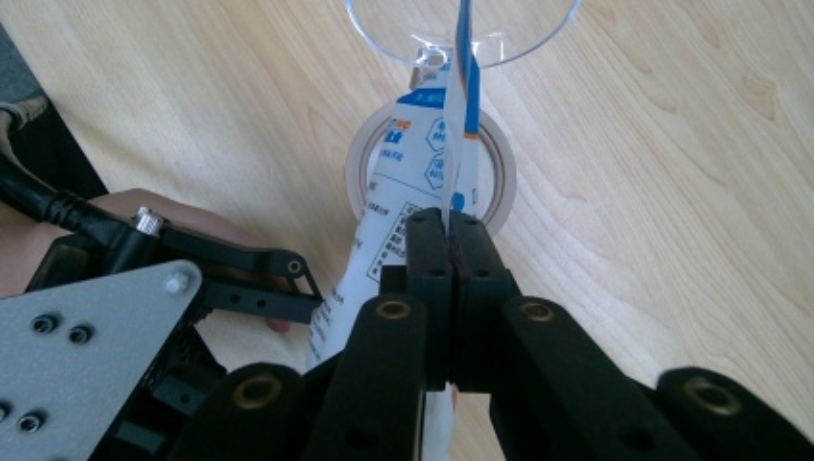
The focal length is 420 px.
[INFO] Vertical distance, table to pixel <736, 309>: 0.0 cm
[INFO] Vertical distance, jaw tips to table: 16.9 cm
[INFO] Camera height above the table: 28.1 cm
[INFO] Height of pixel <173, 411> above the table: 11.0 cm
